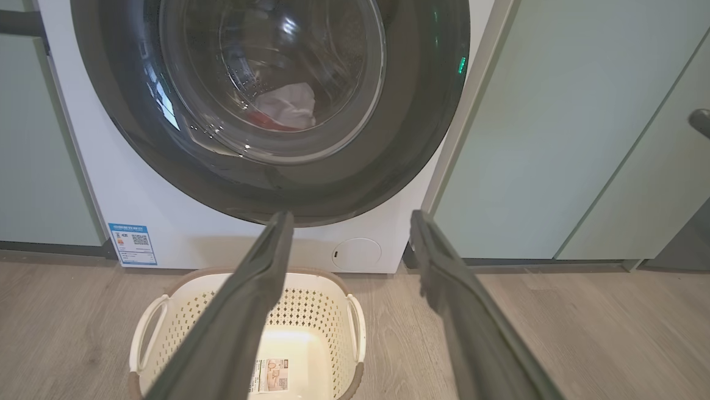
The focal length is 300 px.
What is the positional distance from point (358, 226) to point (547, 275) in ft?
2.14

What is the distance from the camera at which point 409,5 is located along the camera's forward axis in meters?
0.37

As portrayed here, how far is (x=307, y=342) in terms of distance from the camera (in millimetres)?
586

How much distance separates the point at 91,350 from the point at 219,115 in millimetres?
469

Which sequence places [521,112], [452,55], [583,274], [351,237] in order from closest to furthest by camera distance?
[452,55] → [521,112] → [351,237] → [583,274]

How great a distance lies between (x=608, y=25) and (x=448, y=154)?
1.101 feet

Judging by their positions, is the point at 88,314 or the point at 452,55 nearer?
the point at 452,55

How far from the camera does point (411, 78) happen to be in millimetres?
426

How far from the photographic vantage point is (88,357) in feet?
1.67

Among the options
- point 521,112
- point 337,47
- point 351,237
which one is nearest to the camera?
point 337,47

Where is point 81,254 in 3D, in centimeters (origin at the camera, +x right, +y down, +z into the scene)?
(-56.7, 11.4, 61.2)

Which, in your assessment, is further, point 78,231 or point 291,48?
point 78,231

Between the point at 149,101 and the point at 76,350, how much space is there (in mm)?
458

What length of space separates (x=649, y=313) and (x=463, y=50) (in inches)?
39.41

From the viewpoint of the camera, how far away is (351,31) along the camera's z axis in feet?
1.34

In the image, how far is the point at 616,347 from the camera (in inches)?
27.87

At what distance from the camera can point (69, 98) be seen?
414mm

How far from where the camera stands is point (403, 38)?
400 millimetres

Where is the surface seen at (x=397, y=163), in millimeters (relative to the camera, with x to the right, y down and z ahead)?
(69, -61, 492)

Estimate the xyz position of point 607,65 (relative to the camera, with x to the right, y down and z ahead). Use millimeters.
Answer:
(451, -239, 497)

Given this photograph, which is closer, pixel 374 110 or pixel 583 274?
pixel 374 110

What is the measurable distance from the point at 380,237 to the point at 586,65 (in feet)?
1.65

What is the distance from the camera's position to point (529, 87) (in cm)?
49.8
